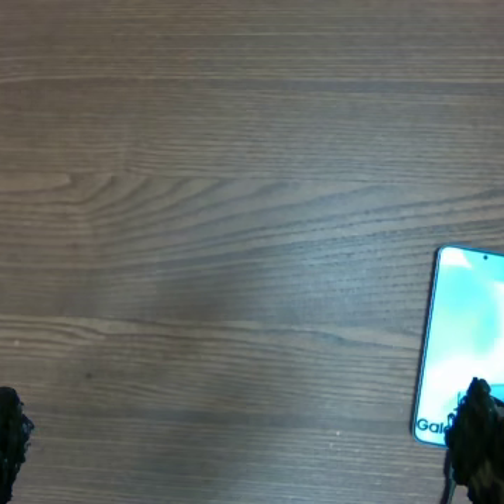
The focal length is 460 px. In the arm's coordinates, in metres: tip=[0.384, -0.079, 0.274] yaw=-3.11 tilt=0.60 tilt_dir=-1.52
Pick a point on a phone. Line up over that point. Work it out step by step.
Phone: pixel (482, 279)
Going straight down, the gripper lands at: (250, 345)
Gap right in the picture ~ 0.186 m
Gap up in the picture ~ 0.053 m
Picture right, in the arm's axes = (cos(yaw), sin(yaw)) = (cos(-3.11), sin(-3.11)) = (-1.000, -0.032)
Picture up, in the arm's axes = (-sin(yaw), cos(yaw)) = (0.032, -1.000)
Move = gap right * picture right + gap up * picture up = 0.186 * (-1.000, -0.032) + 0.053 * (0.032, -1.000) = (-0.184, -0.059) m
Goal = tip + move = (0.384, -0.079) + (-0.184, -0.059) = (0.200, -0.138) m
Length of the move = sqrt((-0.184)**2 + (-0.059)**2) = 0.193 m
Lined up before moving (within 0.02 m)? 0.193 >= 0.02, so no
